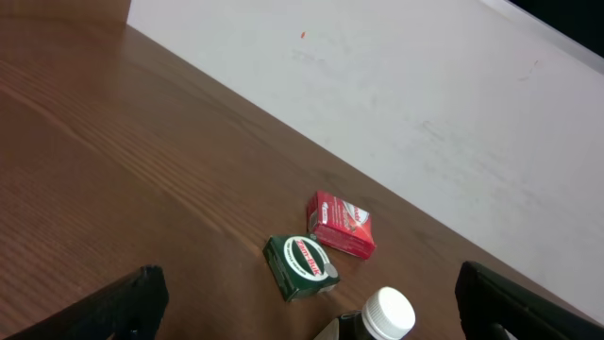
Is the spot at pixel column 266, row 248 set back farther from the camera than the spot at pixel column 394, row 246?
Answer:
No
Check: the spot at pixel column 41, row 40 nearer than 80 cm to camera?
Answer:
Yes
whats closer to the camera the spot at pixel column 385, row 97 or the spot at pixel column 130, row 234
Answer:
spot at pixel column 130, row 234
Compute the depth of the spot at pixel column 423, row 89 in camera coordinates. Report lengths in cm. Just the number.
Answer:
54.5
Find the distance between the spot at pixel column 321, row 20 and the spot at pixel column 423, row 89. Report lengths in cm. Just the number.
Answer:
22.0
What is the depth value of the spot at pixel column 321, row 20 in cm? Just the number.
Answer:
54.6
Find the distance between the spot at pixel column 385, row 97 and the spot at pixel column 266, row 248. Report lengths in cm. Just the number.
Answer:
37.7
If you measured straight from the spot at pixel column 130, row 234 to the spot at pixel column 394, row 246 with a ruler, what would you get in cm? Just the number.
Answer:
35.7
